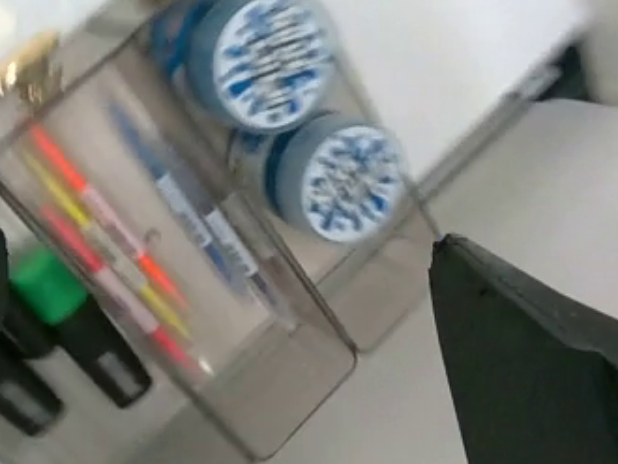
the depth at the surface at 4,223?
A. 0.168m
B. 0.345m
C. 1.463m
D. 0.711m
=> B.
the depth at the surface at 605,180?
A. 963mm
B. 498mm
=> B.
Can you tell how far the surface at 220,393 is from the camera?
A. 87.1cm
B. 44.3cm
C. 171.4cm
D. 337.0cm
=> B.
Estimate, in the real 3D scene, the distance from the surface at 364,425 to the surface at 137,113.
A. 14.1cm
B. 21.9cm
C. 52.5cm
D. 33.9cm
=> B.
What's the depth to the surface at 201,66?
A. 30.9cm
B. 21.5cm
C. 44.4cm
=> A.
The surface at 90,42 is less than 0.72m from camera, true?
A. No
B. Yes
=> B.
